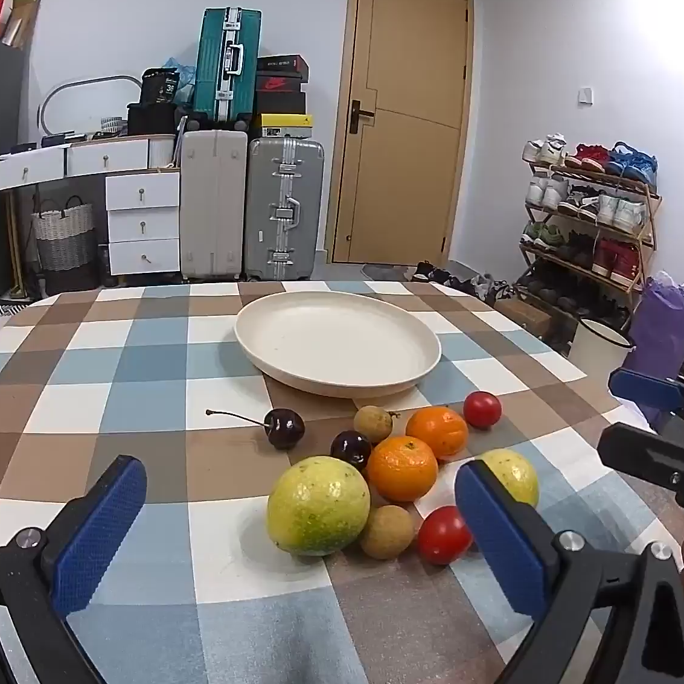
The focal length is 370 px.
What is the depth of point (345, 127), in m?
2.250
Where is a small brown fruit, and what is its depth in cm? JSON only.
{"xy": [389, 530], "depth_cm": 18.5}
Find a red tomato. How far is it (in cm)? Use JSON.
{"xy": [446, 538], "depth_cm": 18.0}
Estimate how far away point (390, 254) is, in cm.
280.3
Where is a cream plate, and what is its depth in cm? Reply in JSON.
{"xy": [342, 345], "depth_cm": 42.7}
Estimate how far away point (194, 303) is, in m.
0.514
